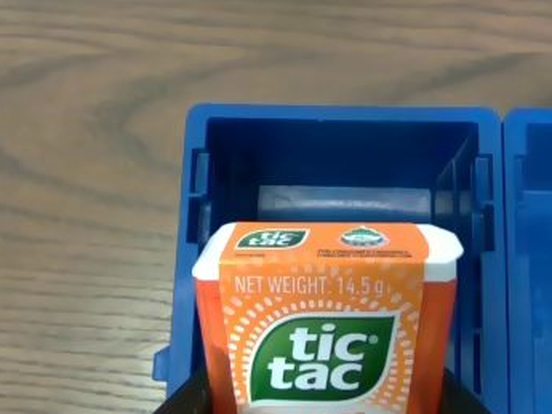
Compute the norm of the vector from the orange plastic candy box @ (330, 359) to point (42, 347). 21.7 centimeters
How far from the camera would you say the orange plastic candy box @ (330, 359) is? 6.8 centimeters
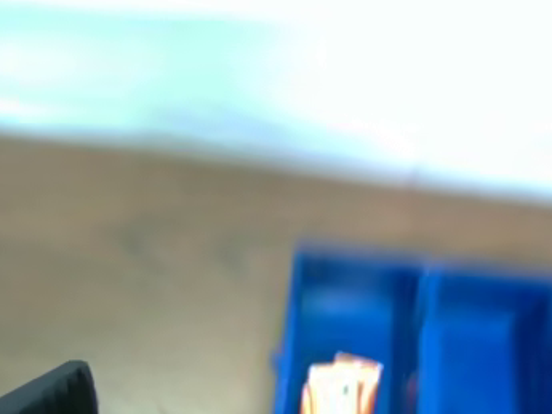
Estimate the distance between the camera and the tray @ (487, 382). 40.0 centimeters
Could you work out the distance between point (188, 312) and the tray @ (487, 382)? 24.7 centimeters
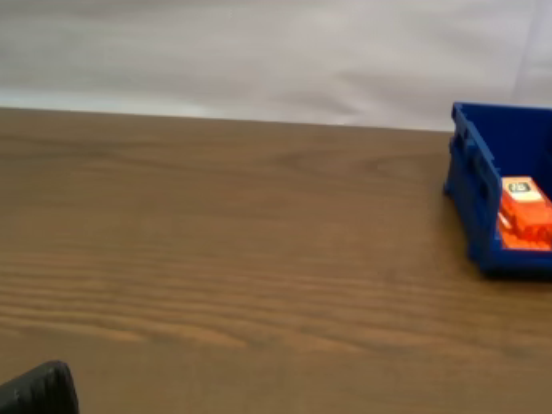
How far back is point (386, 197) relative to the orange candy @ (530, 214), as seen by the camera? 10.5 centimeters
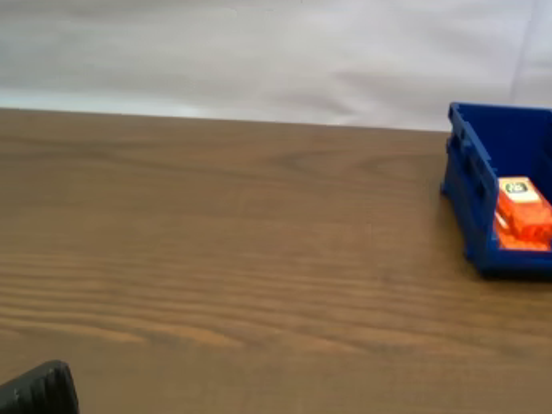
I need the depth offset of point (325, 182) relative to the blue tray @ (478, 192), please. 11.6 centimeters
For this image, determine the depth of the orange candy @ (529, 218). 37.1 centimeters
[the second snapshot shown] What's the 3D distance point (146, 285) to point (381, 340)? 19.9 centimeters
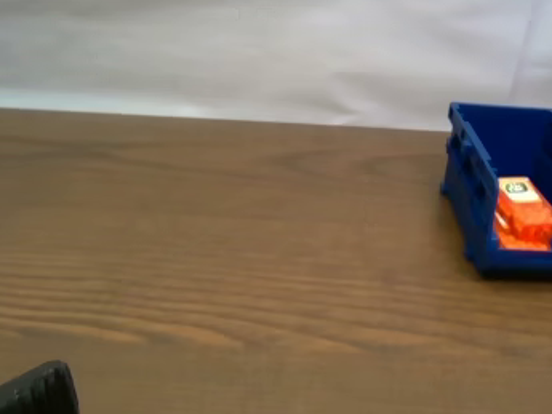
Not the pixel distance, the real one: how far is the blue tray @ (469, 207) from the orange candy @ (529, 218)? 4.4 centimeters
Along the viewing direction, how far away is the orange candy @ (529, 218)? 37.1 centimeters
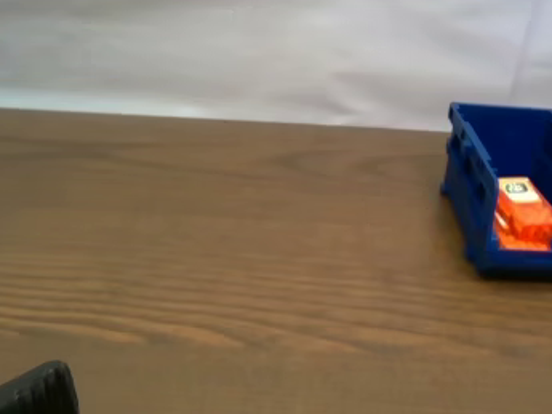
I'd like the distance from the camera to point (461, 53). 55.1 centimeters
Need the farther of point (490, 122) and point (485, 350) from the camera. point (490, 122)
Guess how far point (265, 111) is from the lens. 61.2 centimeters
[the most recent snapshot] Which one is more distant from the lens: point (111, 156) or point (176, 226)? point (111, 156)
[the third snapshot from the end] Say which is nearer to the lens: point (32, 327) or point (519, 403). point (519, 403)
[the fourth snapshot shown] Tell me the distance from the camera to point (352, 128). 61.2 centimeters
